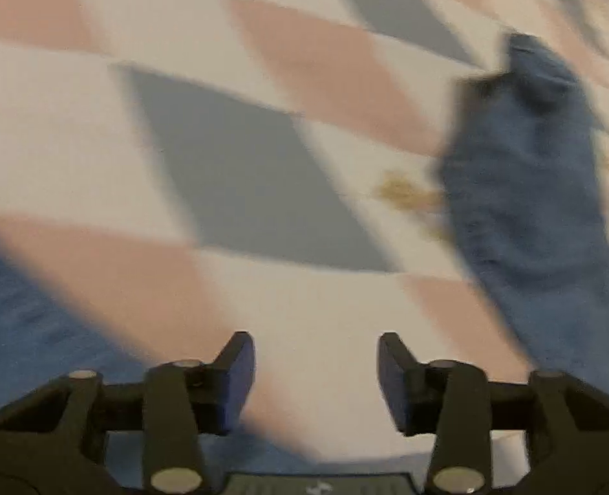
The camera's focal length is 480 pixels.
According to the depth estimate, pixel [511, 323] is 33.9 cm from the camera.
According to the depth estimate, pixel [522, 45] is 34.5 cm from the camera.
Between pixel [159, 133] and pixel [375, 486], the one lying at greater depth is pixel [159, 133].
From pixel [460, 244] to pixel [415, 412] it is 27.0 cm.
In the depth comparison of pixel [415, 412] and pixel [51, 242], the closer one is pixel [415, 412].
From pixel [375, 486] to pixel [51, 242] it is 21.7 cm.
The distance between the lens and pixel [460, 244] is 35.0 cm.
